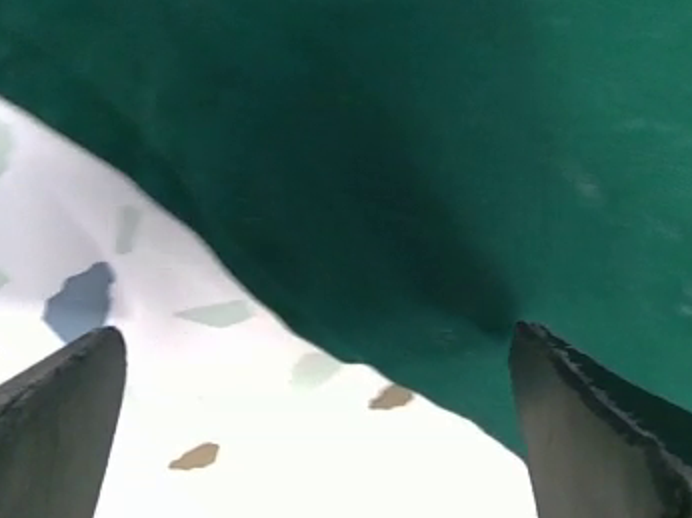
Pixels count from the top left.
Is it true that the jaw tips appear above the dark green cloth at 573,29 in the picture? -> no
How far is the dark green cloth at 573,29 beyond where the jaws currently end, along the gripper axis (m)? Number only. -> 0.039
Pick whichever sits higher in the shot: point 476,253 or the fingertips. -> point 476,253
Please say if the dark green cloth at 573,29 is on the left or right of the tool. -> right
